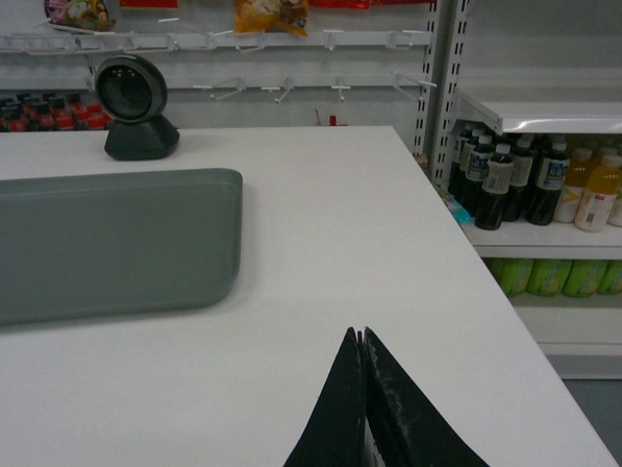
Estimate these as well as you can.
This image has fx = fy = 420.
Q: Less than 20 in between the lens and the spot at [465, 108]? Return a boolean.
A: False
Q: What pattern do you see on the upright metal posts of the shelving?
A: Rows of small dark slots
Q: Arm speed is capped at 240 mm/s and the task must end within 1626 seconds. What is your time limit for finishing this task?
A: 1626 seconds
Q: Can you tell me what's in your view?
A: I see my dark gripper over a white table holding a flat grey tray and a round black device on a base, with shelves of bottled drinks and hanging packages behind it.
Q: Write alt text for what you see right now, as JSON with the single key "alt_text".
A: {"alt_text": "A white table with a grey tray and a round black device on a stand, with store-style shelves of bottles behind it and a dark gripper in the foreground."}
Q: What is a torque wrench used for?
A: It tightens a nut or bolt to a specific torque.
